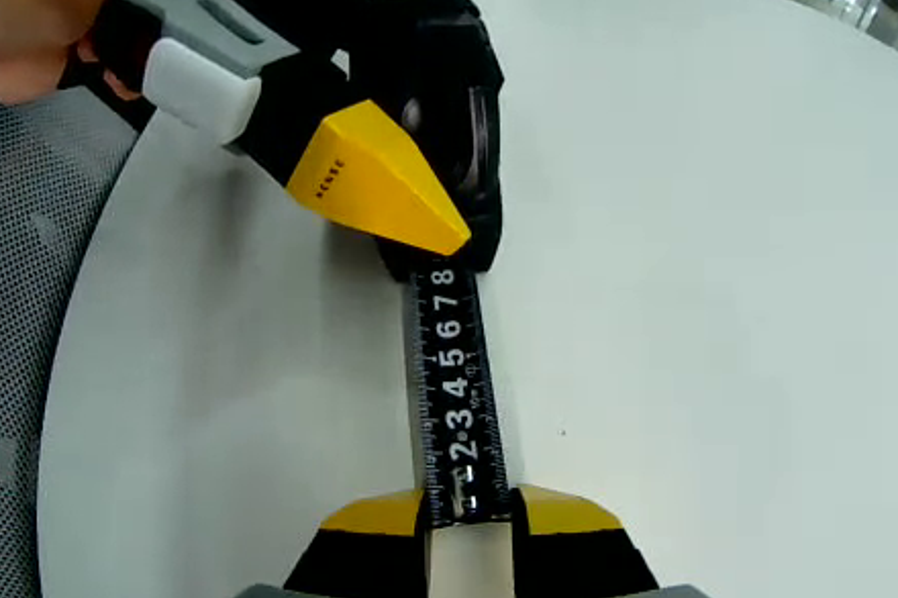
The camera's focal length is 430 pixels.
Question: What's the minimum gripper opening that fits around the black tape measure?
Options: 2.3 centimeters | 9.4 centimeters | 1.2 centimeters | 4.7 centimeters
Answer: 2.3 centimeters

